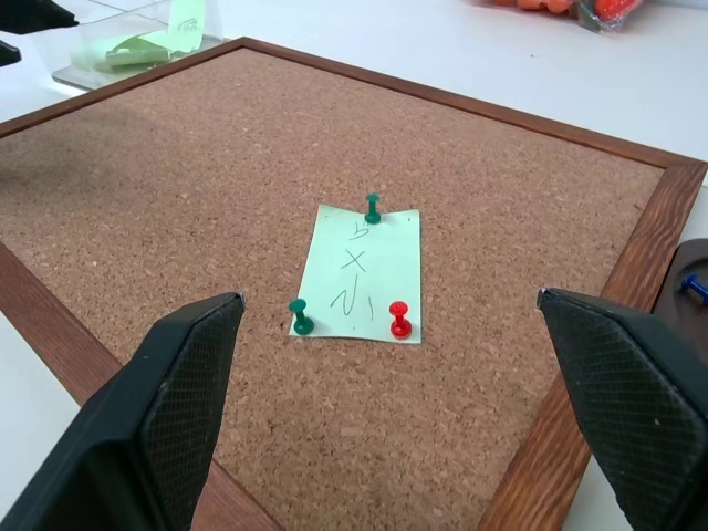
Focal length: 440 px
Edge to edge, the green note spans 0.05 m.
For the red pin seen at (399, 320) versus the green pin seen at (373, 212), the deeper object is the green pin.
